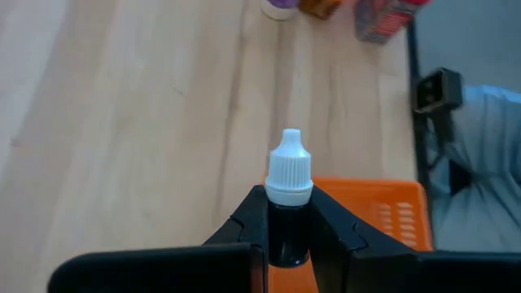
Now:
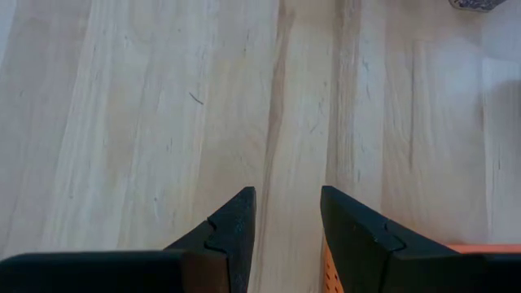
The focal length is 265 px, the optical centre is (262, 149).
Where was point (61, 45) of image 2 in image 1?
[88, 52]
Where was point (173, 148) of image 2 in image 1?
[161, 122]
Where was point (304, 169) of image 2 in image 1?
[252, 141]
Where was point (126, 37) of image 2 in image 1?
[133, 49]
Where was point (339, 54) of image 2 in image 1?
[279, 67]
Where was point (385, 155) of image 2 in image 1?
[310, 134]
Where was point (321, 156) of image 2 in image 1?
[264, 133]
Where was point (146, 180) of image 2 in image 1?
[140, 142]
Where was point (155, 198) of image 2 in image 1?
[146, 155]
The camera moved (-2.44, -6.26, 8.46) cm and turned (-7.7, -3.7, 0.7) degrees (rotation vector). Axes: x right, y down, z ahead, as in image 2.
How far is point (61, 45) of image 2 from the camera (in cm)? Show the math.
Match in image 1: (88, 52)
Lens distortion: small
Without the rotation = (88, 52) rotated by (7.7, 3.7, -0.7) degrees = (101, 16)
Parallax in x = 101 - 61 = 40 px
Pixels from centre = 101 - 262 = -161 px
Depth = (focal length × move right - pixels from centre × move ahead) / parallax = (265 × (-2.44) - (-161) × 8.46) / 40 = (-646.6 - (-1362.06)) / 40 = 715.46 / 40 = 17.9 cm
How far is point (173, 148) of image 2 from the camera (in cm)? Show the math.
Match in image 1: (161, 122)
Lens distortion: small
Without the rotation = (161, 122) rotated by (7.7, 3.7, -0.7) degrees = (178, 87)
Parallax in y = 87 - 148 = -61 px
Pixels from centre = 87 - 149 = -62 px
Depth = (focal length × move down - pixels from centre × move ahead) / parallax = (265 × (-6.26) - (-62) × 8.46) / (-61) = (-1658.9 - (-524.52)) / (-61) = -1134.38 / (-61) = 18.6 cm
